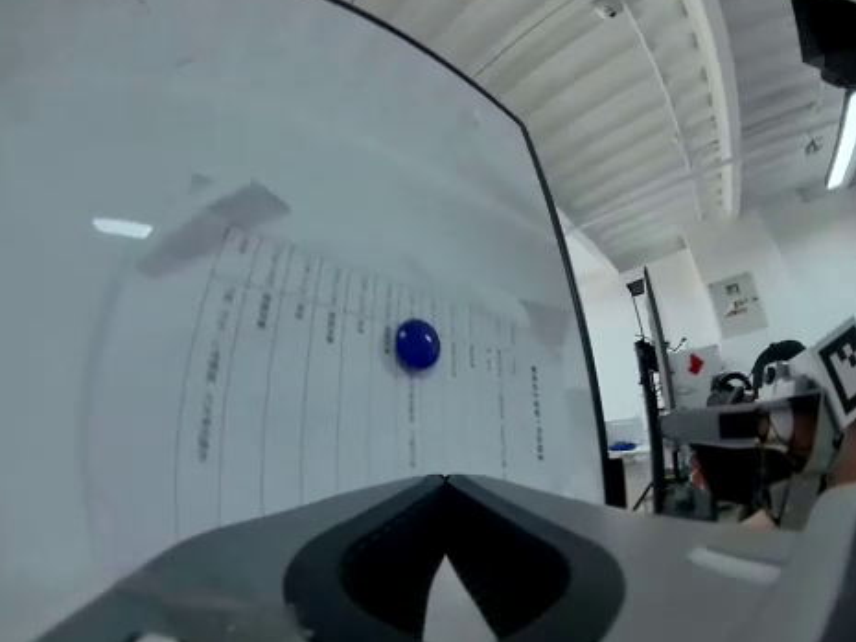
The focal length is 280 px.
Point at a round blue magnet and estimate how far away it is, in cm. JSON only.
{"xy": [416, 344], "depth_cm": 14.9}
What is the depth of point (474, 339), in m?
0.186
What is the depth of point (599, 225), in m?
2.359
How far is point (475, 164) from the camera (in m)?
0.268
